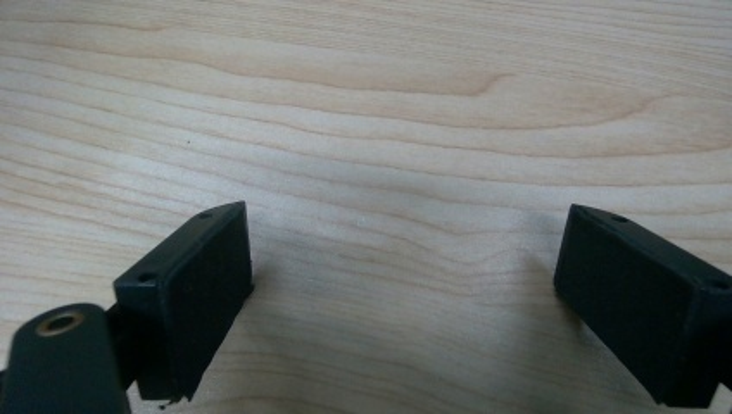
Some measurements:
<question>What depth does the camera see the wooden table at (389, 111) at?</question>
<answer>12.8 cm</answer>
<question>How much farther away does the spot at pixel (484, 185) sit than the spot at pixel (596, 247)?</question>
<answer>3.8 cm</answer>
<question>Distance of the spot at pixel (111, 183) from the lens?</question>
<answer>11.5 cm</answer>
<question>How far does the wooden table at (389, 111) sit from the spot at pixel (422, 75)?</question>
<answer>2.1 cm</answer>
<question>Compute the norm of the vector from the spot at pixel (484, 185) to the spot at pixel (596, 247).</question>
<answer>4.2 cm</answer>
<question>what is distance of the spot at pixel (252, 123) to the camera</question>
<answer>12.6 cm</answer>
<question>What's the camera's distance to the spot at pixel (513, 76)?</question>
<answer>13.5 cm</answer>
<question>distance camera the spot at pixel (422, 75)</question>
<answer>13.5 cm</answer>
